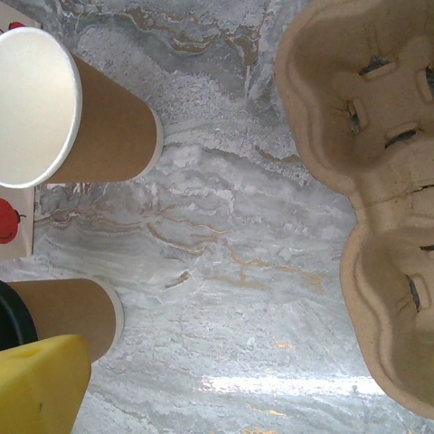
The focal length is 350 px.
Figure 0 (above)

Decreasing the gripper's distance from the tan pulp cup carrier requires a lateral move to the right.
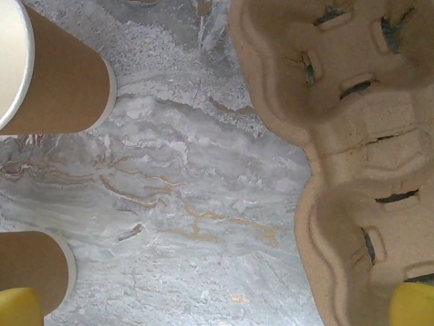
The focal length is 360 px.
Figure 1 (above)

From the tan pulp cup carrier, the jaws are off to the left as seen in the photo.
